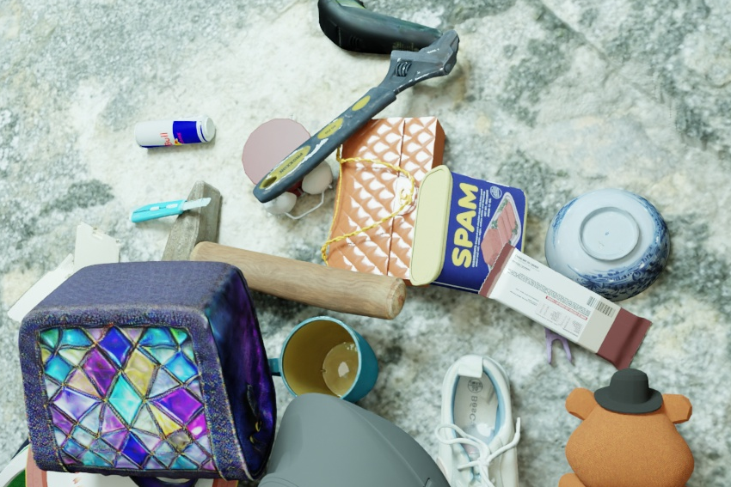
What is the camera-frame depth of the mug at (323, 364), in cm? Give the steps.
Edges: (268, 361), (377, 360)
Physical size across the line of sight ≈ 10.9 cm
Apparent size = √((377 - 268)² + (361 - 360)²) = 109 px
Focal length ≈ 790 px
Distance from the camera = focal length × physical size / apparent size = 790 × 10.9 / 109 = 79.0 cm
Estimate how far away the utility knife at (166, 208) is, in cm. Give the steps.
Edges: (131, 215), (210, 200)
Physical size across the line of sight ≈ 9.3 cm
Apparent size = √((210 - 131)² + (215 - 200)²) = 80 px
Distance from the camera = focal length × physical size / apparent size = 790 × 9.3 / 80 = 91.8 cm
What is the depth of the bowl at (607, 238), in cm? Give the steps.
Edges: (544, 243), (670, 243)
Physical size across the line of sight ≈ 11.9 cm
Apparent size = 670 - 544 = 126 px
Distance from the camera = focal length × physical size / apparent size = 790 × 11.9 / 126 = 74.6 cm
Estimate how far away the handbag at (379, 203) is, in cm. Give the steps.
Edges: (399, 117), (365, 272)
Physical size across the line of sight ≈ 16.7 cm
Apparent size = √((399 - 365)² + (272 - 117)²) = 159 px
Distance from the camera = focal length × physical size / apparent size = 790 × 16.7 / 159 = 83.0 cm
